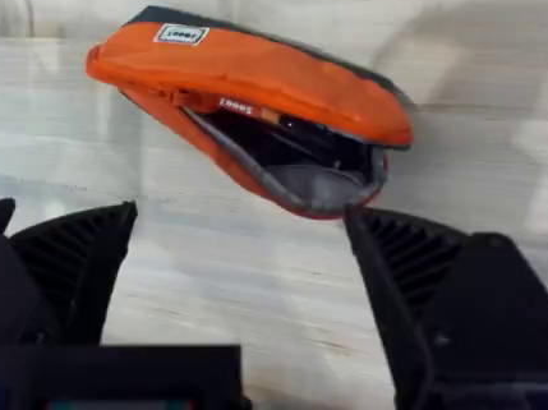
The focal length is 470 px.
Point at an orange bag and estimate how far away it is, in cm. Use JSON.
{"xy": [245, 91], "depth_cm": 27.5}
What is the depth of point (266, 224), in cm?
39.1
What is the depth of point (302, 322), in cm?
40.0
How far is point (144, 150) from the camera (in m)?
0.415
